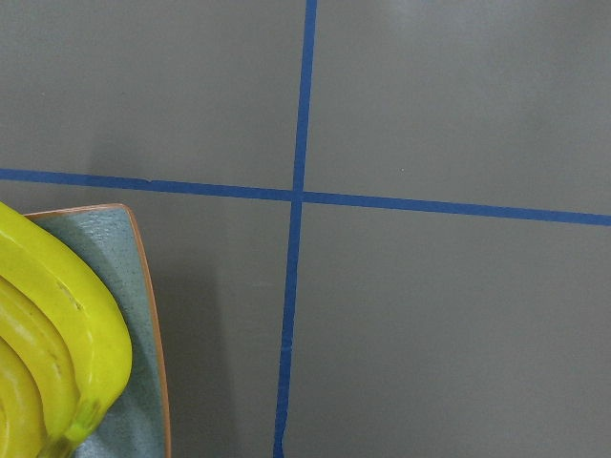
**For this image, determine the depth of the surface at (88, 47). Answer in inches.**
16.1

**For this image, determine the depth of the surface at (301, 192). Answer in inches.**
16.1

**For this image, determine the depth of the surface at (375, 397). Answer in inches.**
15.8

**For this image, determine the depth of the surface at (161, 296). Answer in inches.**
15.6

**For this image, determine the depth of the surface at (378, 219). Answer in inches.**
16.2

**For this image, determine the depth of the surface at (558, 60). Answer in inches.**
16.8

